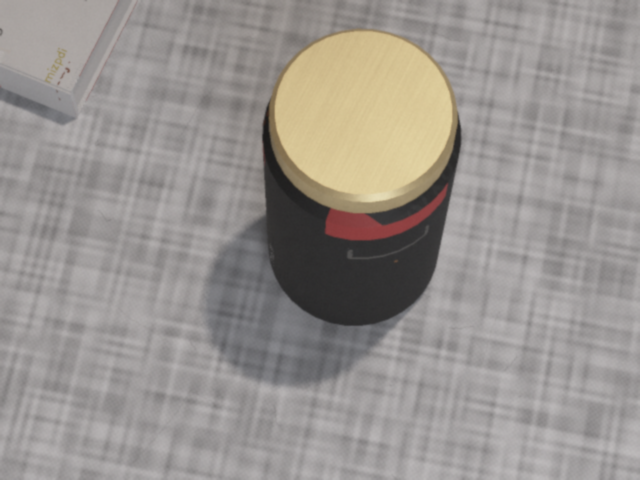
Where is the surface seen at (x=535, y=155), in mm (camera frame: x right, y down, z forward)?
(92, -36, 800)

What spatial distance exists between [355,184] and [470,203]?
16.1 cm

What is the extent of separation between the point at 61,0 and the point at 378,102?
20.1 cm

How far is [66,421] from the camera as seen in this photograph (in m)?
0.760

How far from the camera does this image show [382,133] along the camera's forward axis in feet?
2.120

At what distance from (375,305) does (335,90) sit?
122 mm

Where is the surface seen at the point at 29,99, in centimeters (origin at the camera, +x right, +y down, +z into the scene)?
(-12.5, -6.1, 80.7)

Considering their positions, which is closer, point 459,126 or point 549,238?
point 459,126

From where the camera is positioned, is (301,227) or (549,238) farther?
(549,238)

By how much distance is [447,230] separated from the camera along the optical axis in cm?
78.8

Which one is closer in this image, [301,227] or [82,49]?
[301,227]

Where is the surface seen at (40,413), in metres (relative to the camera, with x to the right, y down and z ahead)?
(-0.113, 0.070, 0.761)

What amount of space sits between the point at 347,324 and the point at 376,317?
0.013 meters

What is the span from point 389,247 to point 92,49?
18.0 cm

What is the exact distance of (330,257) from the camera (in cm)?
69.1

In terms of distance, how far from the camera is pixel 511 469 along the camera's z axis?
75.5cm

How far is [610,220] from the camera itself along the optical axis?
79.1cm

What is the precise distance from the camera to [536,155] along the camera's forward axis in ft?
2.625

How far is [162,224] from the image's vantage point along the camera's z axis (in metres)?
0.788

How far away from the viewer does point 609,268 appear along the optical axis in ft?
2.570

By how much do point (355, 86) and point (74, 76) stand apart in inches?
6.85
